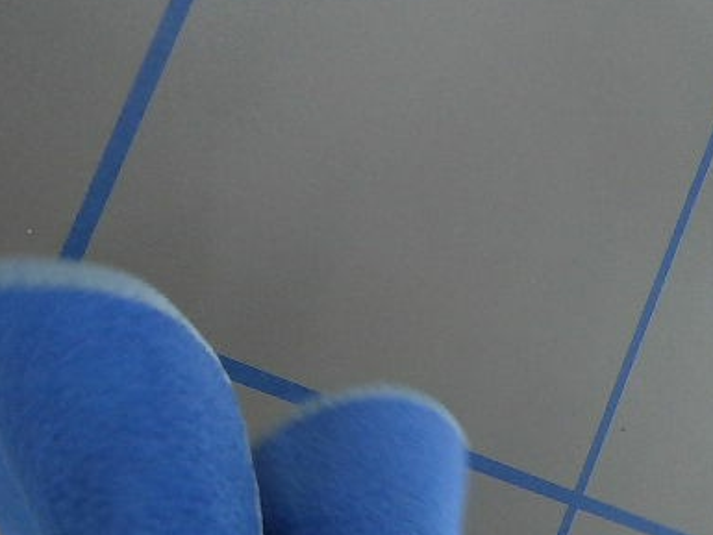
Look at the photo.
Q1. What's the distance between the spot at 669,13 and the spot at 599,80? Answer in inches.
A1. Roughly 3.2 in.

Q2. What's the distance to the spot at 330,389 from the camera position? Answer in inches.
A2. The camera is 18.5 in from the spot at 330,389.

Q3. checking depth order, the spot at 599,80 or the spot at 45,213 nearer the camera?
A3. That's the spot at 45,213.

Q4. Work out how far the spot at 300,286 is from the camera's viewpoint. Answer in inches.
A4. I'd estimate 17.5 in.

